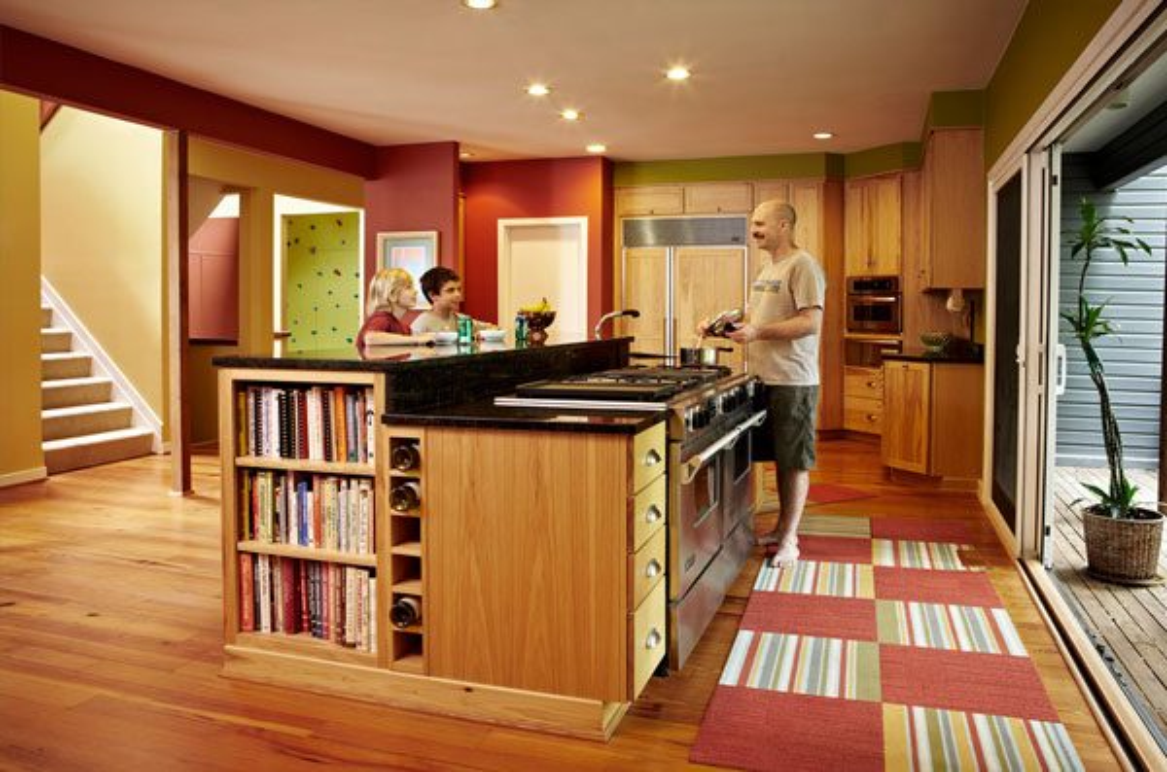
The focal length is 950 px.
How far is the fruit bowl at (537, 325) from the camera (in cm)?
418.8
